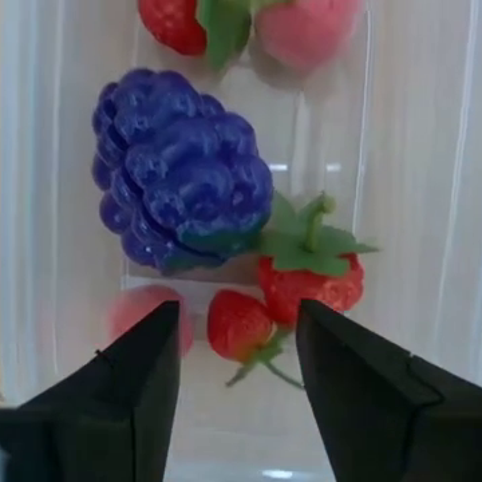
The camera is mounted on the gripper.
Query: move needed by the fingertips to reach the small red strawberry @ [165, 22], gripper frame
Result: 19 mm to the left, 71 mm up and 40 mm forward.
